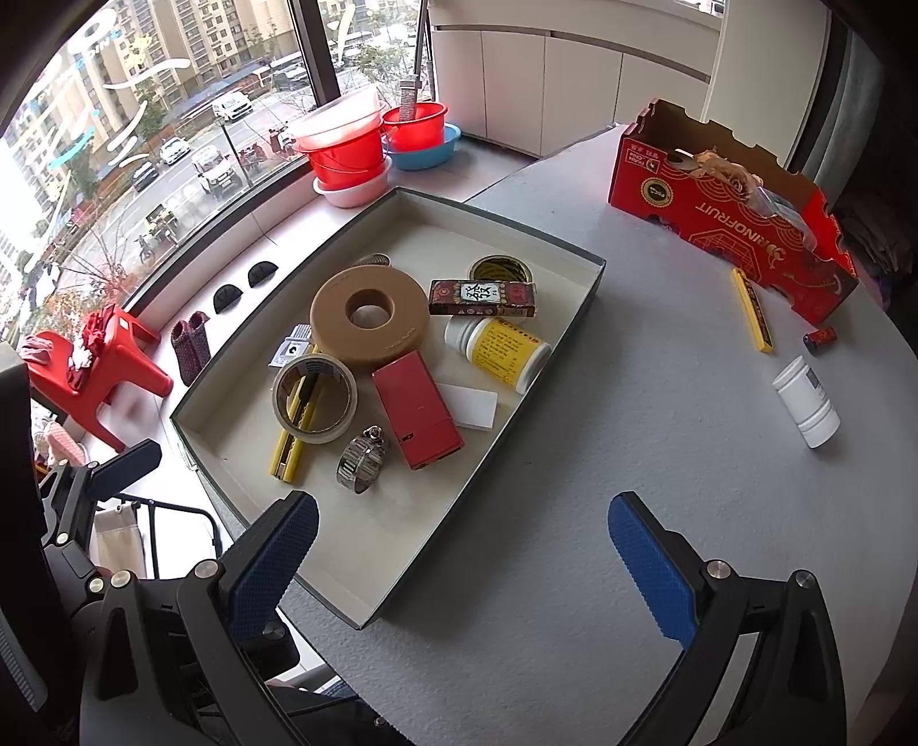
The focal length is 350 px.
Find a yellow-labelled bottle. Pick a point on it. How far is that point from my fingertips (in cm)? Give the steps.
Where the fingertips would meet: pixel (466, 490), depth ≈ 12.9 cm
Yellow-labelled bottle: pixel (505, 350), depth ≈ 19.9 cm
Forward = object depth − fingertip depth = 19.9 − 12.9 = 7.0 cm
Right of the fingertips ≈ 2.3 cm
Down from the fingertips ≈ -6.0 cm
Straight-line distance = √(forward² + right² + down²) = √(7.0² + 2.3² + (-6.0)²) = 9.5 cm
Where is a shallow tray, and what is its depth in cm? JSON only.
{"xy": [371, 535], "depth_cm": 19.3}
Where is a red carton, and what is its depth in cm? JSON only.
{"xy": [699, 208], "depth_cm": 25.1}
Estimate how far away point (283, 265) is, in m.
1.086
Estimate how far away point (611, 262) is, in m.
0.278
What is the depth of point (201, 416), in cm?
22.2
